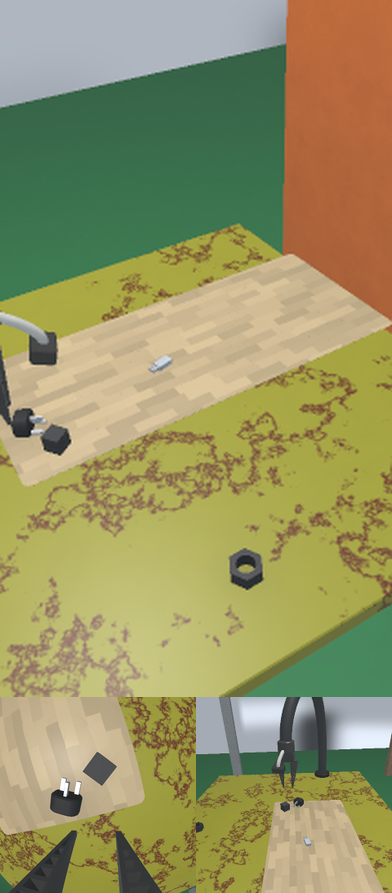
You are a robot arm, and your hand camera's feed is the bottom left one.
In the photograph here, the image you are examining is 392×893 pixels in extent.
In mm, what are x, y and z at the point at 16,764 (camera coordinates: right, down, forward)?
(-140, -51, 181)

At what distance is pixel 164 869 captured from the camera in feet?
0.747

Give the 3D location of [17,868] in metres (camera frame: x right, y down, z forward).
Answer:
(-0.230, 0.205, 0.267)

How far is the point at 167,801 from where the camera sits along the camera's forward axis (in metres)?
0.181

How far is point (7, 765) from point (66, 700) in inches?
5.83

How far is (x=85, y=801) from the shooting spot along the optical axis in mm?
191

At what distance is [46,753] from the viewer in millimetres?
173

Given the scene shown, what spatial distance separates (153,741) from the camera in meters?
0.157

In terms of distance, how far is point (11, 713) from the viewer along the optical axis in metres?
0.155

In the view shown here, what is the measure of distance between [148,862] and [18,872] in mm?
350

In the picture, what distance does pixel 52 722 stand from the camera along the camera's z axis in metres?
0.159

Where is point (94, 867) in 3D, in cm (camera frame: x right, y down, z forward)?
(-0.8, 14.8, 23.2)

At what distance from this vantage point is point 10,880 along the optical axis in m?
0.303

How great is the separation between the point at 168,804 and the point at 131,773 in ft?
0.268

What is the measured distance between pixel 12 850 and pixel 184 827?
386mm

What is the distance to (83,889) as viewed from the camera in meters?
0.264

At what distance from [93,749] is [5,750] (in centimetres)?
16.0
